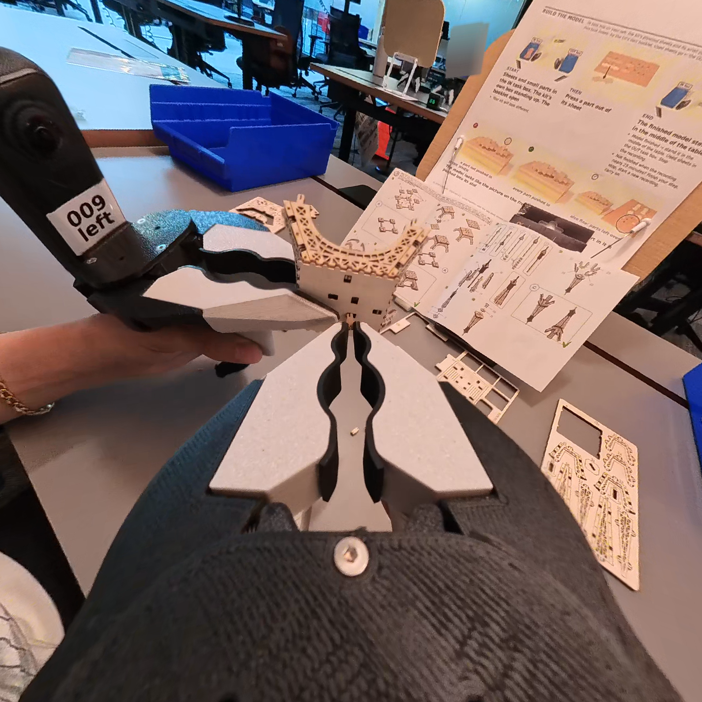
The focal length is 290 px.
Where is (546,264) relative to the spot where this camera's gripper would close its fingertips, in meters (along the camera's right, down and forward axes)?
(0.244, -0.094, 0.216)

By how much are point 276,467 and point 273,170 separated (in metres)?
0.650

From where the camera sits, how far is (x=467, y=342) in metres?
0.373

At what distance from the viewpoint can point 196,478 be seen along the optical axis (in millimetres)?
66

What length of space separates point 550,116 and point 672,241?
217 millimetres

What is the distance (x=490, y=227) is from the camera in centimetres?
40.6

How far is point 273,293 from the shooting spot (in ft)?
0.467

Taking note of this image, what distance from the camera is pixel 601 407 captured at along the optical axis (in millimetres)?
372

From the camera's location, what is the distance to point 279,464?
0.226ft

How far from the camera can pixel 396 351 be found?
10.9 cm

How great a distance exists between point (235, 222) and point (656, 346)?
68.1 centimetres

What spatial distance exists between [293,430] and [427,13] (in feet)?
7.207

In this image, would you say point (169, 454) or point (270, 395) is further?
point (169, 454)

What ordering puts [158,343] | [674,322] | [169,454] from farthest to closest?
[674,322], [169,454], [158,343]

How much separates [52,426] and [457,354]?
0.402 m

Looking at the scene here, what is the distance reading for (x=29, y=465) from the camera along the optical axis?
0.205 meters

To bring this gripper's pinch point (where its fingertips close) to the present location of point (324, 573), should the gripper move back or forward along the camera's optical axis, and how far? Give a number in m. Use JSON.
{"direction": "back", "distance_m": 0.105}

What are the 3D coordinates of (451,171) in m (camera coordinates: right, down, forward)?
(0.150, -0.269, 0.440)

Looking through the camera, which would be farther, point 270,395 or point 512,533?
point 270,395

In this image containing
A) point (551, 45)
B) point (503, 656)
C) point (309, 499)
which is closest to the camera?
point (503, 656)

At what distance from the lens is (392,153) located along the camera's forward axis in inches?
129.30

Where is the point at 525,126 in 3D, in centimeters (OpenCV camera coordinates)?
(23.6, -30.4, 39.8)

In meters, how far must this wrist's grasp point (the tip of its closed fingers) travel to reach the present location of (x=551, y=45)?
0.507

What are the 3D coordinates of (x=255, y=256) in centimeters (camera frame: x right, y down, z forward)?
(-5.2, -5.2, 16.2)

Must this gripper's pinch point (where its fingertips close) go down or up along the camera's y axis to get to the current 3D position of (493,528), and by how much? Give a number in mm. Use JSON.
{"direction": "down", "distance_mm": 49}

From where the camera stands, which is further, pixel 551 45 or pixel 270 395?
pixel 551 45

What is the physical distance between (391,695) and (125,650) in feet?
0.118
